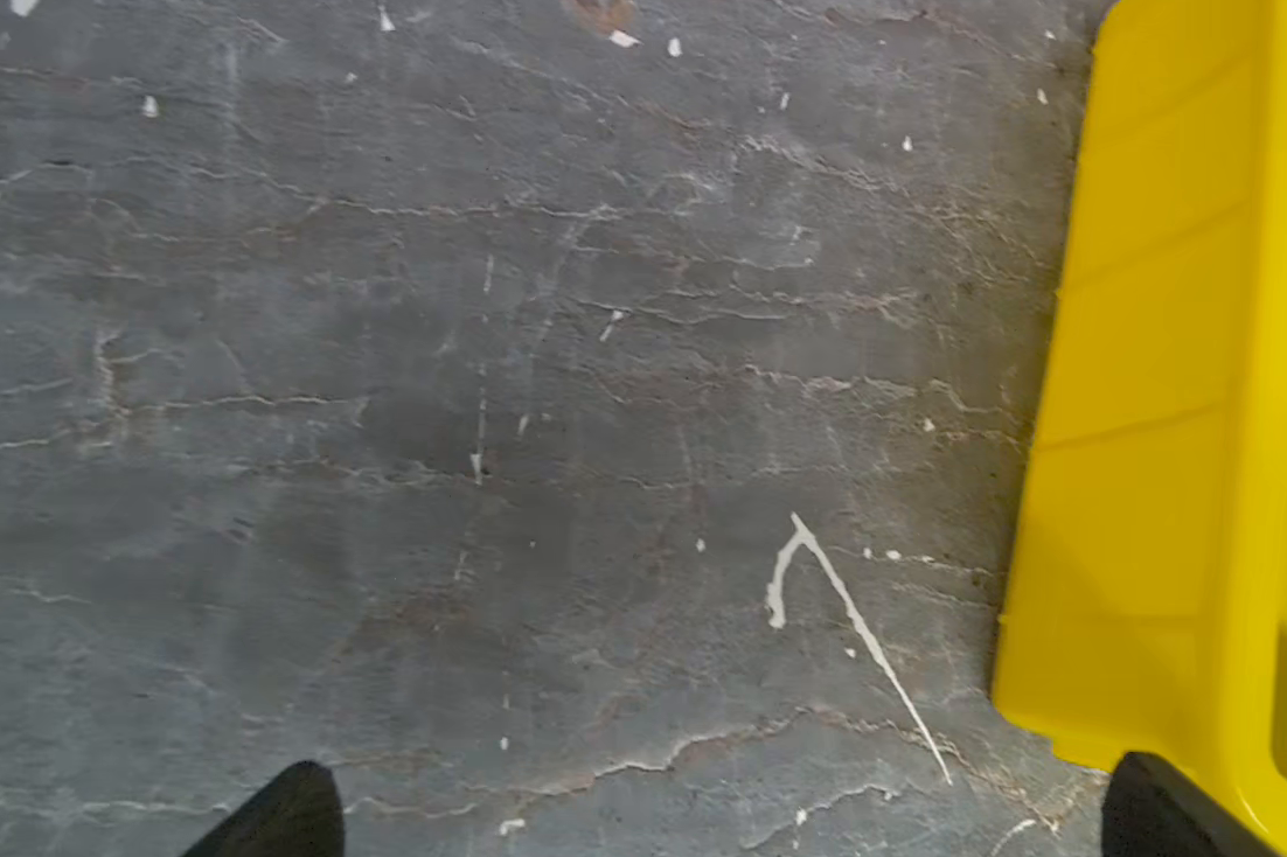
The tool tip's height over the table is 3.1 inches.
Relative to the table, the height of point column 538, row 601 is 0.0 inches.
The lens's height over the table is 7.0 inches.
